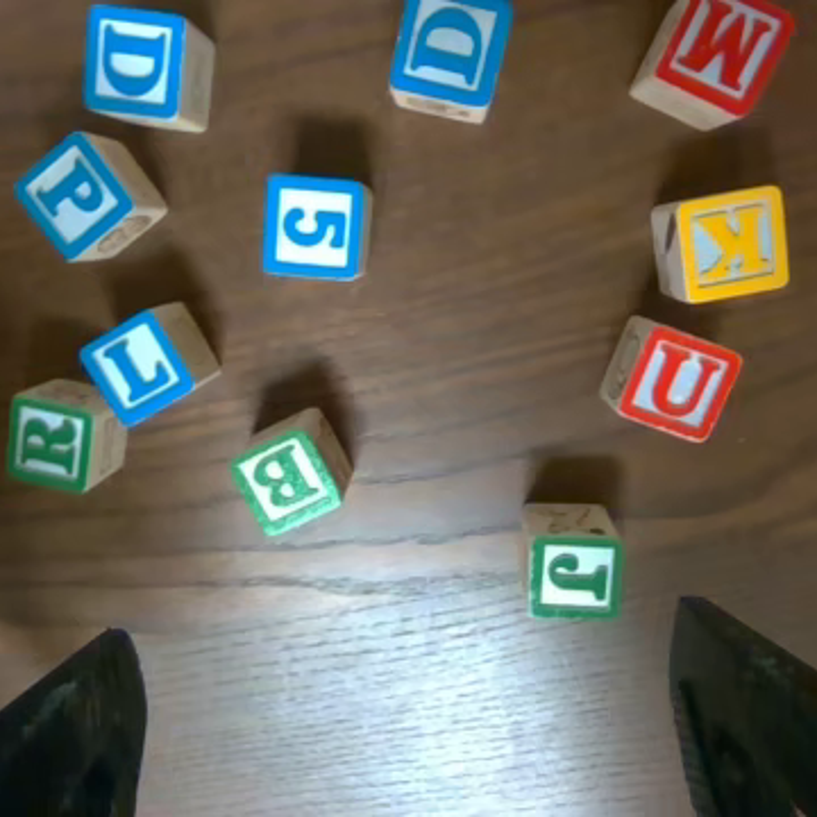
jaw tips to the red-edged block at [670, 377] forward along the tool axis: 14.0 centimetres
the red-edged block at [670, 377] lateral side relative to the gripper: Right
